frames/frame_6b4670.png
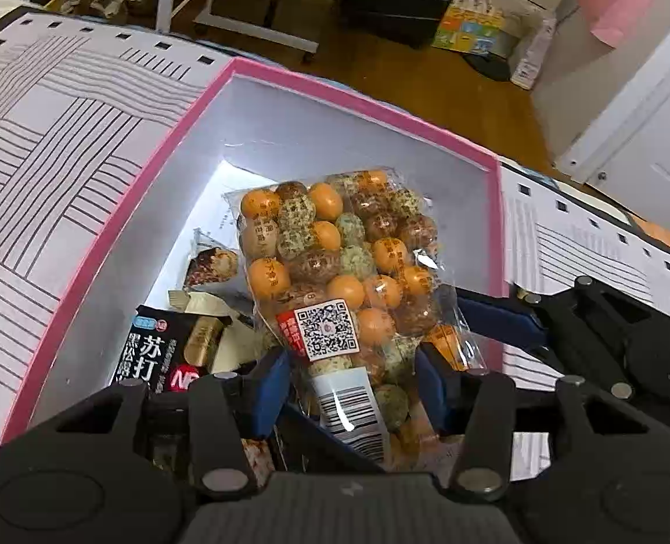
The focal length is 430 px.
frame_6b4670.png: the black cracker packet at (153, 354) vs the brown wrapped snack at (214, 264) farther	The brown wrapped snack.
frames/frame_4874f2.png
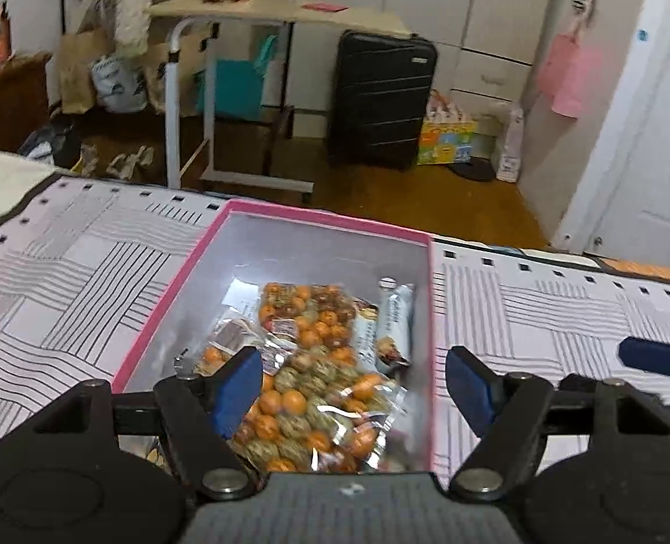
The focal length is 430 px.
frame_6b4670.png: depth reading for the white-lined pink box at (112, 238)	189 millimeters.
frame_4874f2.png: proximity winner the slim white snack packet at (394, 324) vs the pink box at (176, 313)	The pink box.
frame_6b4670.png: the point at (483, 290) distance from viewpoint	249 millimeters.
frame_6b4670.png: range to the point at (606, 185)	1289 millimeters.
